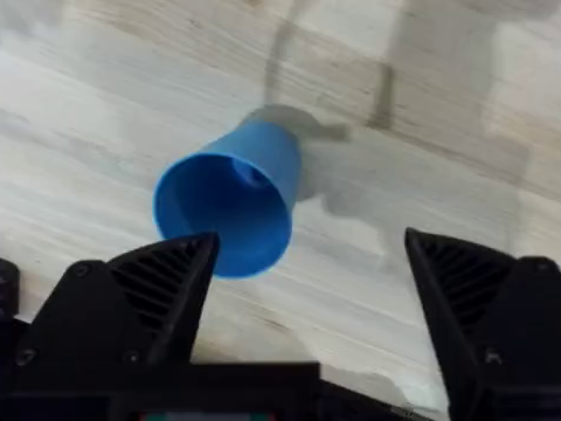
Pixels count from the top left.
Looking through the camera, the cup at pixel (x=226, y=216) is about 29.3 centimeters away.
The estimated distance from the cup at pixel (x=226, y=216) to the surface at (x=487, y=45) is 20.1 centimeters.
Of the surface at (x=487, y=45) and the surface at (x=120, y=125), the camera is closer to the surface at (x=487, y=45).
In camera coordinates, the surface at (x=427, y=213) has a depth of 31.4 centimeters.
